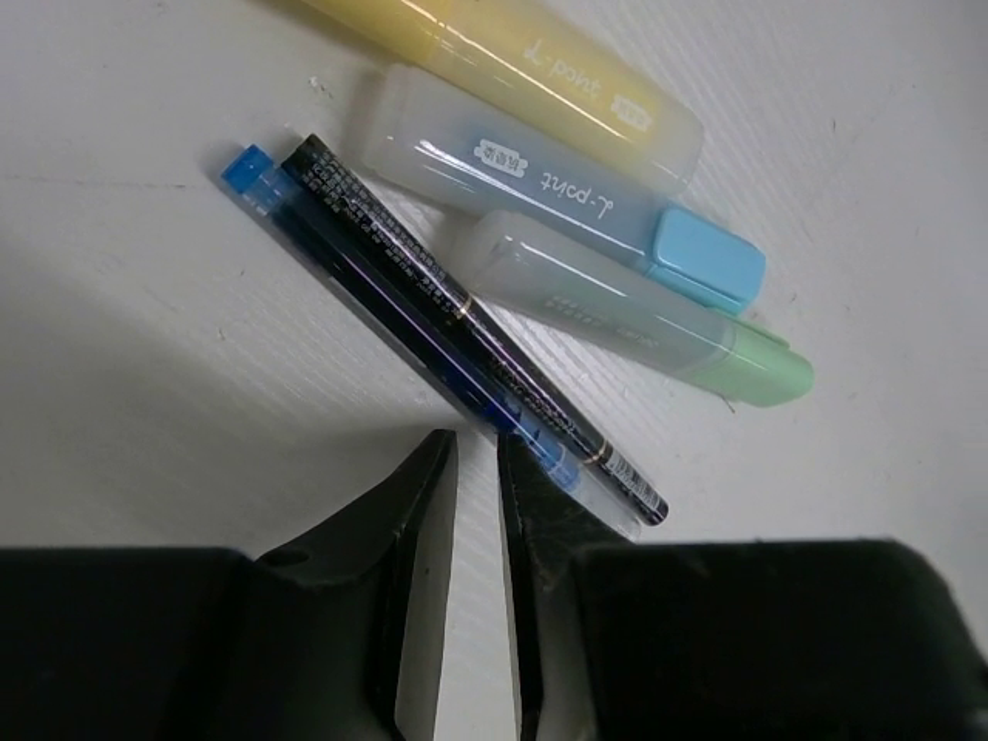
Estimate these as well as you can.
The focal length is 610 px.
With the gripper opened to 0.03 m, will the green-capped highlighter at (x=513, y=261) fit between the fingers? Answer yes or no.
Answer:
Yes.
What's the pen at (x=389, y=246)'s width in meters?
Answer:
0.01 m.
distance from camera to the blue-capped highlighter at (x=434, y=139) in meters?
Answer:
0.12 m.
